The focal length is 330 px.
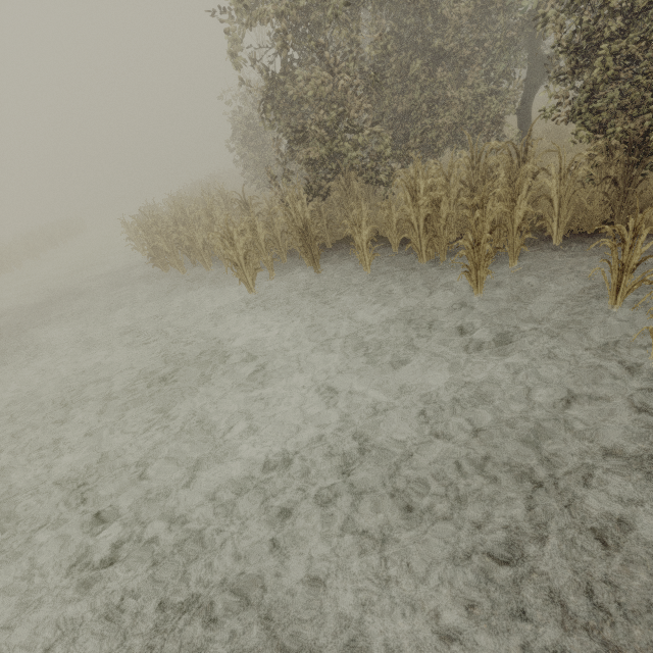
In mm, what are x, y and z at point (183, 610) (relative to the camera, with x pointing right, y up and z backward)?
(-1218, -2414, -2773)

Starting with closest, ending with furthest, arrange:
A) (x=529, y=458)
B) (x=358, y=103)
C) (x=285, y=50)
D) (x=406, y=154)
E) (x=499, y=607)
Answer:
1. (x=499, y=607)
2. (x=529, y=458)
3. (x=285, y=50)
4. (x=358, y=103)
5. (x=406, y=154)

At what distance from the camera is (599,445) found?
9.73ft

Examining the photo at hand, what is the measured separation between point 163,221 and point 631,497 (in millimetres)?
13580

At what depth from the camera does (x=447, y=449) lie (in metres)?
3.33

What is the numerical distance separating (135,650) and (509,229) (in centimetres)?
684

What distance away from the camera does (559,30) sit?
18.0 ft

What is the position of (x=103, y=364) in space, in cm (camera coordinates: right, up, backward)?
(-483, -83, -707)

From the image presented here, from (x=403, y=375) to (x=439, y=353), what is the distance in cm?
63

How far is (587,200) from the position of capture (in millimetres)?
6133

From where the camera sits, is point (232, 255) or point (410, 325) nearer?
point (410, 325)

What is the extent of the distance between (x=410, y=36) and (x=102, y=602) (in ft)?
40.6

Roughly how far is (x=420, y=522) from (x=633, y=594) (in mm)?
1378

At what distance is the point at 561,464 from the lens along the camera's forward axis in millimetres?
2916

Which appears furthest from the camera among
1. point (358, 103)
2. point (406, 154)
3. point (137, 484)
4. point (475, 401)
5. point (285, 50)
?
point (406, 154)

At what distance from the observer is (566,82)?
709cm

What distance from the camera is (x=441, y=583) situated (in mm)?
2459

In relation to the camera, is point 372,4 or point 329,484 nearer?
point 329,484

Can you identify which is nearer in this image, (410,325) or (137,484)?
(137,484)

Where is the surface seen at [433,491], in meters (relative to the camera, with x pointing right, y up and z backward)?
(0.99, -1.53, -3.03)

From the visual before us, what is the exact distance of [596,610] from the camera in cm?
212

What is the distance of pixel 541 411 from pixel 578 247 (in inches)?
157

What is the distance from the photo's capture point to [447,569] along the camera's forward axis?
8.25ft
